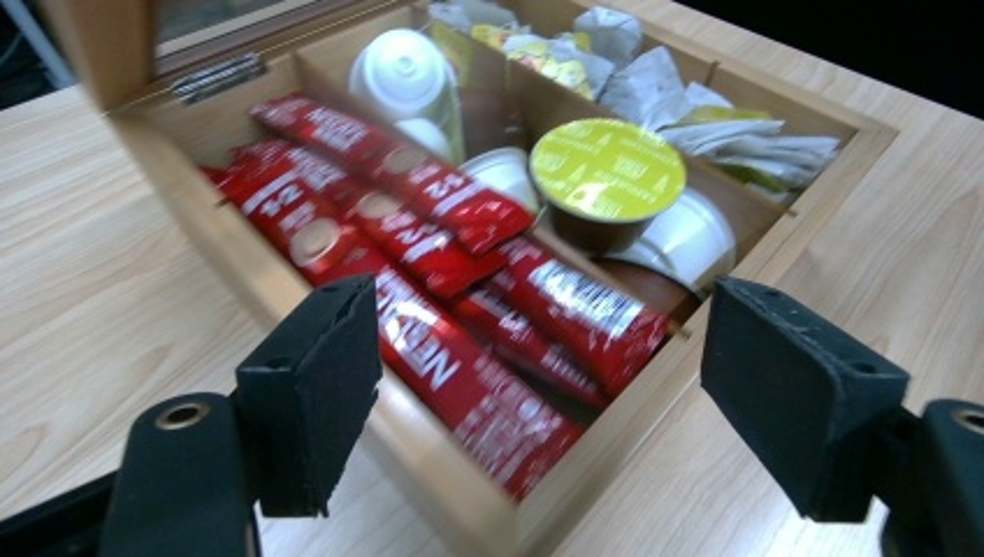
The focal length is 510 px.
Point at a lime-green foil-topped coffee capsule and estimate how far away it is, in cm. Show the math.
Pixel: (609, 170)
Opposite edges: (532, 170), (683, 170)
Size in pixels = 683 - 532 = 151 px
True size ≈ 5.2 cm
Depth = focal length * true size / size in pixels = 510 * 5.2 / 151 = 17.6 cm
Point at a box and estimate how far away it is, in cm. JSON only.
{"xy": [168, 128], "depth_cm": 20.7}
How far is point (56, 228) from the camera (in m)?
0.26
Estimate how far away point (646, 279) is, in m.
0.18
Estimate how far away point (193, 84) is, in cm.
20.9
